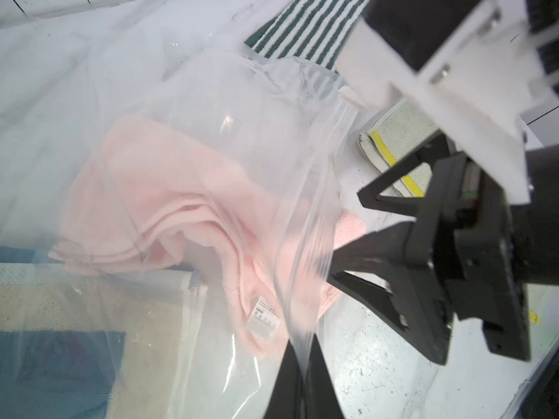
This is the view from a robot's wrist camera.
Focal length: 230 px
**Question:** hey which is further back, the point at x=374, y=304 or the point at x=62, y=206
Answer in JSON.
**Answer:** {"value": "point at x=62, y=206"}

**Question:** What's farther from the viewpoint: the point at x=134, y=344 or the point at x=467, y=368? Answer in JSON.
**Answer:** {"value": "point at x=467, y=368"}

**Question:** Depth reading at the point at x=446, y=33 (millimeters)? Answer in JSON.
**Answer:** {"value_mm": 69}

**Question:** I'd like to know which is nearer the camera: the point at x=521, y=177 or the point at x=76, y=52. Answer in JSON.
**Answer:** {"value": "point at x=521, y=177"}

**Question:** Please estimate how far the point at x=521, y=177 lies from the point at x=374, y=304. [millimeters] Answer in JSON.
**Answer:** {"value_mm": 83}

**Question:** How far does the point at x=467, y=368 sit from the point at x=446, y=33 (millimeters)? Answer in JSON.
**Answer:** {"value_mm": 363}

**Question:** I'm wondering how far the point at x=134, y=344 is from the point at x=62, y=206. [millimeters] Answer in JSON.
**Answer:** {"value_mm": 148}

